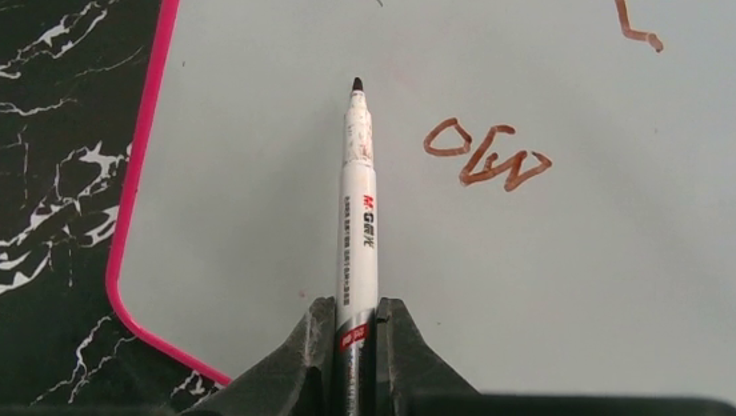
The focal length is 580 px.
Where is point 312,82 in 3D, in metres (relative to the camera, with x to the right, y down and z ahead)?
(-0.018, -0.041, 0.192)

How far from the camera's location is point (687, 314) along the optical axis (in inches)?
7.11

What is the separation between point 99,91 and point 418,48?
0.23m

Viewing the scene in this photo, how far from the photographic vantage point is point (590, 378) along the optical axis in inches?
7.86

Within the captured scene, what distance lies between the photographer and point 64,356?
27.2 cm

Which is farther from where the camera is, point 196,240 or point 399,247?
point 196,240

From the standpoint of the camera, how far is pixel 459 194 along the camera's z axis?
0.624ft

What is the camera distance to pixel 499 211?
0.618 ft

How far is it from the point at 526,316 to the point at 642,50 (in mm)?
93

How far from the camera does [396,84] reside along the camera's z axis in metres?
0.18

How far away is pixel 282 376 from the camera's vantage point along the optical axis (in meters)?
0.09

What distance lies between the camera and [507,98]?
0.17 meters

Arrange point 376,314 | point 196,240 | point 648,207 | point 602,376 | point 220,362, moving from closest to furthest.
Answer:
point 376,314, point 648,207, point 602,376, point 196,240, point 220,362

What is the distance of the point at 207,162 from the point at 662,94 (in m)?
0.15

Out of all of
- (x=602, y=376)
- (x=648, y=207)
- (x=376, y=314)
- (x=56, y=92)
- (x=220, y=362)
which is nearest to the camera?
(x=376, y=314)

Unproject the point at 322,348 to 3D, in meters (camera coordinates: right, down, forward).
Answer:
(-0.008, 0.025, 0.103)

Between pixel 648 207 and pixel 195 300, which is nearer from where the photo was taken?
pixel 648 207

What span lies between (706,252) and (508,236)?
6.0 cm

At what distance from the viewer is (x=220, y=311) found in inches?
9.43

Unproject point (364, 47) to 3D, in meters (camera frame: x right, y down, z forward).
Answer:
(-0.001, -0.050, 0.183)

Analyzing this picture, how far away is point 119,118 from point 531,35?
0.25 metres

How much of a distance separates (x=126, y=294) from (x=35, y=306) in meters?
0.06

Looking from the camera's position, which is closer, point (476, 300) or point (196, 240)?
point (476, 300)
